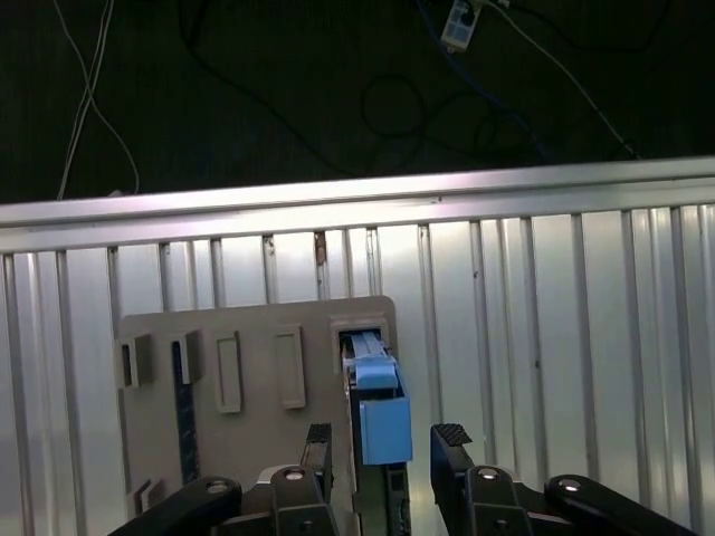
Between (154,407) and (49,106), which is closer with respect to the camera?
(154,407)

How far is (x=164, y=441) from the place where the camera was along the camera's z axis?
13.00 inches

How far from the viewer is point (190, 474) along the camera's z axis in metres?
0.315

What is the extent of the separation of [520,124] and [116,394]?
1159mm

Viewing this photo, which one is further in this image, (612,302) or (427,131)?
(427,131)

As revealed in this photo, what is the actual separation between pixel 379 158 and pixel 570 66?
571 mm

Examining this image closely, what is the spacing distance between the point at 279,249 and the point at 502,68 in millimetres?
1087

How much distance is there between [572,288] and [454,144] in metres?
0.916

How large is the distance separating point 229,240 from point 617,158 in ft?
3.956

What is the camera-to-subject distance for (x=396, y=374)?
183 mm

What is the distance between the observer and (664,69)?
118.8 centimetres

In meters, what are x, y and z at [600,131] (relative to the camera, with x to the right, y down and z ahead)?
(0.662, -0.382, 1.185)

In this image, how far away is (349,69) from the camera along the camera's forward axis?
3.846ft

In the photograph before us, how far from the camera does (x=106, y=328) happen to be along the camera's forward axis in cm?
33.8

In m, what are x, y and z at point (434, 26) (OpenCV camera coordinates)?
(0.210, -0.656, 1.169)

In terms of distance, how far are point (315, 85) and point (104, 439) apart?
1.048 metres

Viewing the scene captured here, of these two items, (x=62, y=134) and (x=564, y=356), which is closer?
(x=564, y=356)

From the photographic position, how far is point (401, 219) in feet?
1.116

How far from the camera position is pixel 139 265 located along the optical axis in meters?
0.338

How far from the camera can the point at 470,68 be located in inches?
46.24

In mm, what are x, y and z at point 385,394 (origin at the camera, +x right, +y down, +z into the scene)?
(13, 50, 183)
